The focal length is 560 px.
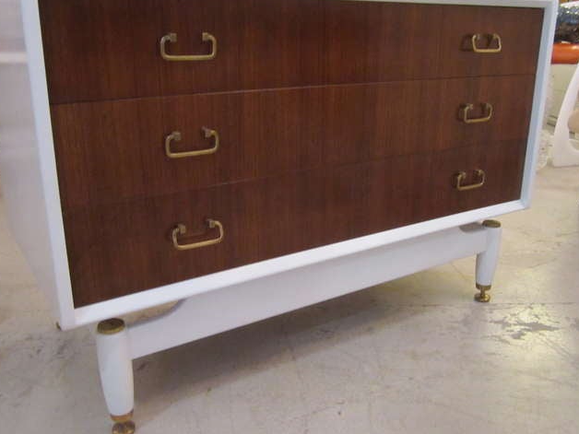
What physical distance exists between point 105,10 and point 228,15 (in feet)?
0.57

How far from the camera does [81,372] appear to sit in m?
1.11

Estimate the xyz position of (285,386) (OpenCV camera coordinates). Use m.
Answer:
(-0.01, 0.32, 1.07)

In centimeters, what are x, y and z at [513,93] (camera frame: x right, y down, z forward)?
(49, -27, 122)

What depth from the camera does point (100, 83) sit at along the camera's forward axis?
2.47 feet

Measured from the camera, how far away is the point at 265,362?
1.14m

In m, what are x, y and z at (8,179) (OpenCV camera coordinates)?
(-0.53, -0.07, 1.06)

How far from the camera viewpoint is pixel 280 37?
0.87 metres

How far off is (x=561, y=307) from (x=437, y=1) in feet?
2.61

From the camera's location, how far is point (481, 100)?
3.84 ft

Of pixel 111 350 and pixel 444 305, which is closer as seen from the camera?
pixel 111 350

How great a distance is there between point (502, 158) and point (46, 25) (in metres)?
0.97

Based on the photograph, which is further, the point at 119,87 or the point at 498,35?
the point at 498,35

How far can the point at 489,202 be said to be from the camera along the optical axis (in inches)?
50.5

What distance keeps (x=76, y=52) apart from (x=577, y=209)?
1.85 meters

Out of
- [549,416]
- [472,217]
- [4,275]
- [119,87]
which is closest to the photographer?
[119,87]

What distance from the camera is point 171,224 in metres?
0.87

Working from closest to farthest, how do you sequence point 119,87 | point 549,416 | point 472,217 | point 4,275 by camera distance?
point 119,87, point 549,416, point 472,217, point 4,275

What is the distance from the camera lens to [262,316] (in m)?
1.03

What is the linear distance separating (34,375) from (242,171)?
595 mm

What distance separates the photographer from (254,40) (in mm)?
847

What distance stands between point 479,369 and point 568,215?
109cm
